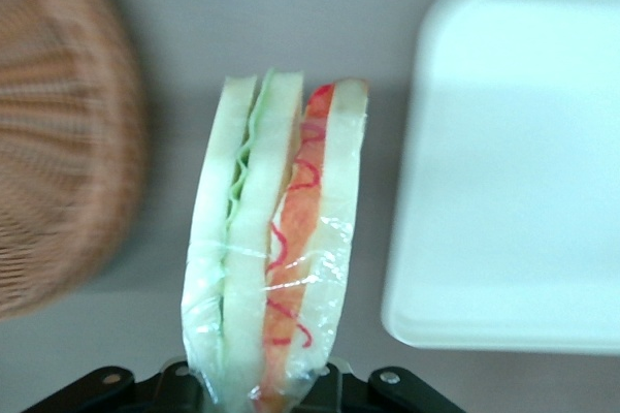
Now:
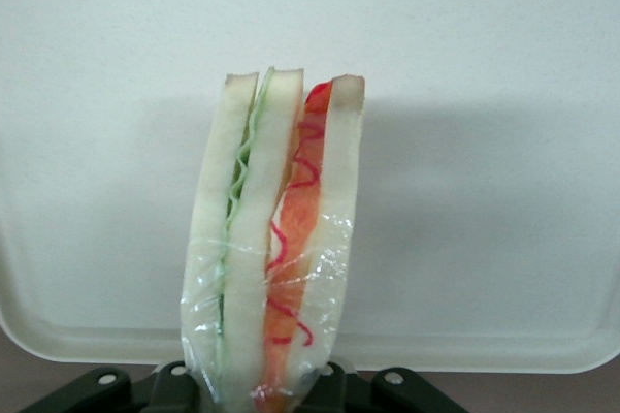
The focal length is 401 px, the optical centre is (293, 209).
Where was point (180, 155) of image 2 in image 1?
[550, 194]
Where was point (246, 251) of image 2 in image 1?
moved
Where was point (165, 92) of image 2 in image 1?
[558, 151]
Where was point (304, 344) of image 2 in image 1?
moved
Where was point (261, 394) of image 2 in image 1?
moved
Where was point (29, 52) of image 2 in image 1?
[471, 122]
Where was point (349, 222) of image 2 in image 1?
moved
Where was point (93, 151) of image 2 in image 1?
[488, 190]
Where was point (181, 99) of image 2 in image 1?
[567, 156]
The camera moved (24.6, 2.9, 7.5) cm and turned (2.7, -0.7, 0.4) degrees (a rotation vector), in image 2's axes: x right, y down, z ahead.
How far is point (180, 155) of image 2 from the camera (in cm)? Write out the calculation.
Match in image 1: (550, 194)
Lens distortion: small
Without the rotation = (550, 194) rotated by (-2.7, 0.7, -0.4) degrees = (557, 211)
Disparity in x = 557 - 180 = 377 px
Pixels from centre = 557 - 293 = 264 px
Depth = (focal length * move right - pixels from centre * move ahead) / disparity = (401 * 24.6 - 264 * 7.5) / 377 = (9864.6 - 1980) / 377 = 7884.6 / 377 = 20.9 cm
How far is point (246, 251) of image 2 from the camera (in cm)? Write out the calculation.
Match in image 1: it moved, so can't triangulate
Estimated depth: about 11.6 cm
